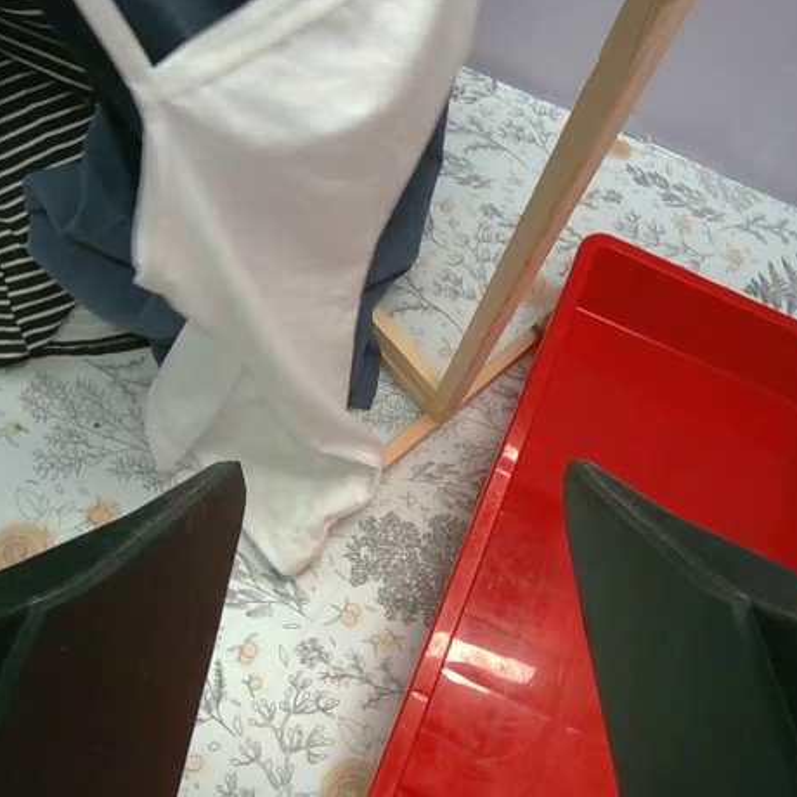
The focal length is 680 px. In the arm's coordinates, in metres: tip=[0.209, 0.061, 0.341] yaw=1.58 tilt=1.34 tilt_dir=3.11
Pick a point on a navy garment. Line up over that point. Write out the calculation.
Navy garment: pixel (82, 203)
Spot straight below the gripper: (330, 641)
Offset right in the picture: about -0.159 m
Offset up in the picture: about 0.214 m
Picture right, in the arm's axes = (cos(yaw), sin(yaw)) = (cos(1.58), sin(1.58)) = (-0.009, 1.000)
Picture up, in the arm's axes = (-sin(yaw), cos(yaw)) = (-1.000, -0.009)
Move = offset right * picture right + offset up * picture up = -0.159 * (-0.009, 1.000) + 0.214 * (-1.000, -0.009) = (-0.213, -0.161) m
Goal = tip + move = (0.209, 0.061) + (-0.213, -0.161) = (-0.004, -0.100) m
Distance to move = sqrt((-0.213)^2 + (-0.161)^2) = 0.267 m
Lined up before moving (within 0.02 m)? 0.267 >= 0.02, so no
